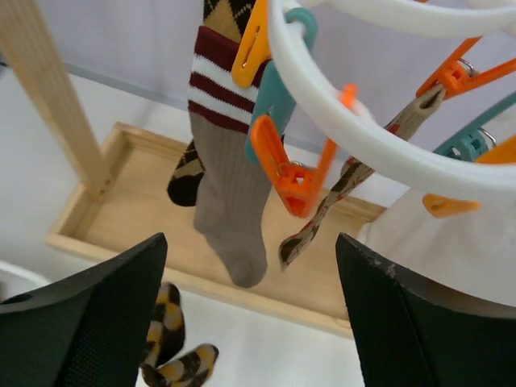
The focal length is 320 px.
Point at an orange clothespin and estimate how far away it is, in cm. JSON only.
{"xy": [450, 74], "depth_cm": 18.3}
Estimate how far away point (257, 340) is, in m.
0.492
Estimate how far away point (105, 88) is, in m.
0.654
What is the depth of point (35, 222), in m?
0.508
